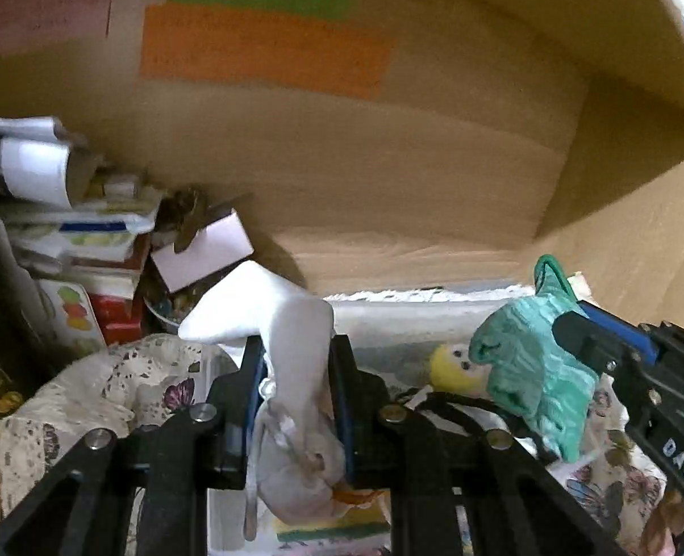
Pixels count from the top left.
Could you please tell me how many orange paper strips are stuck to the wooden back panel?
There is one orange paper strip on the panel.
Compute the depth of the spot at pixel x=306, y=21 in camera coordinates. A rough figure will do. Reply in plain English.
Its depth is about 20cm.
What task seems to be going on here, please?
Sorting items in a plastic bin
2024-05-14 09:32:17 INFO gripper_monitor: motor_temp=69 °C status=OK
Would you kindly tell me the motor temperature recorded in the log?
The recorded motor temperature is 69 °C.
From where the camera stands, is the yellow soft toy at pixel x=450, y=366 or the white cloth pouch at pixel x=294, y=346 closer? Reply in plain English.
The white cloth pouch is closer.
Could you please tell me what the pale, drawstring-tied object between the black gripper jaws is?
It looks like a small white cloth pouch.
